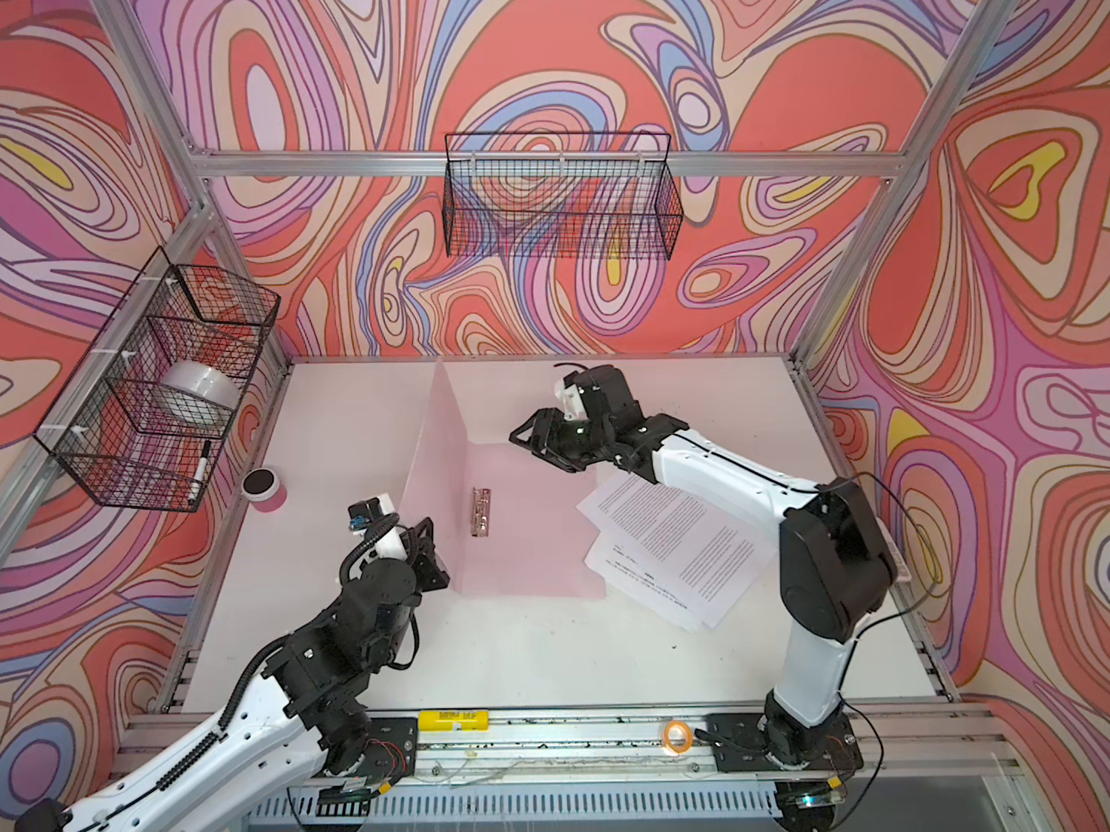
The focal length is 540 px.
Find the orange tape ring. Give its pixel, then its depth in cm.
(678, 736), 75.8 cm
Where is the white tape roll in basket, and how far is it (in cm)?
(205, 383), 73.9 cm
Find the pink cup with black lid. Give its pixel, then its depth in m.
(261, 486), 0.950 m
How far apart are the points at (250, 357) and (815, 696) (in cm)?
86.1
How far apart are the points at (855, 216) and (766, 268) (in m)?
0.173
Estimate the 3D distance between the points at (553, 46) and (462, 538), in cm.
80.4
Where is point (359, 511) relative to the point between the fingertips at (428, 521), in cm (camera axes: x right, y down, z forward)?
-6.1, -3.8, -12.5
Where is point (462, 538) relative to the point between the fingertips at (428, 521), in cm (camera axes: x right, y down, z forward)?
2.8, 6.7, 18.8
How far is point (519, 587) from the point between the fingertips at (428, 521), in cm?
22.1
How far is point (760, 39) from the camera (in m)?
0.819
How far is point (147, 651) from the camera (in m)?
0.813
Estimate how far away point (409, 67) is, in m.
0.840
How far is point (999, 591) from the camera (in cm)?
75.5
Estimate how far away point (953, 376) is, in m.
0.835
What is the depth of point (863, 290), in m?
1.071
